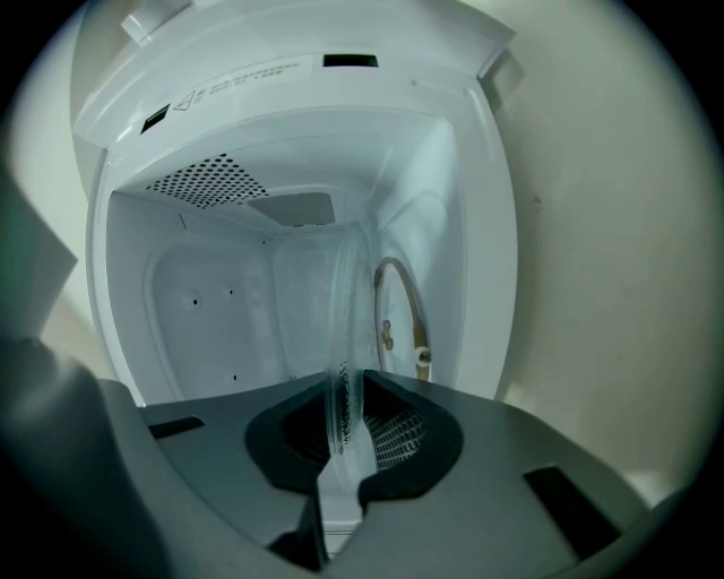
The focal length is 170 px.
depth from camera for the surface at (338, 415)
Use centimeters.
8 cm
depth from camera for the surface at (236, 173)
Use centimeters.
7 cm
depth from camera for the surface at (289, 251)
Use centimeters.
27 cm
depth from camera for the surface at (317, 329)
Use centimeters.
29 cm
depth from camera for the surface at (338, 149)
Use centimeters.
7 cm
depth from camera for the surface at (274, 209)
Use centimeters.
14 cm
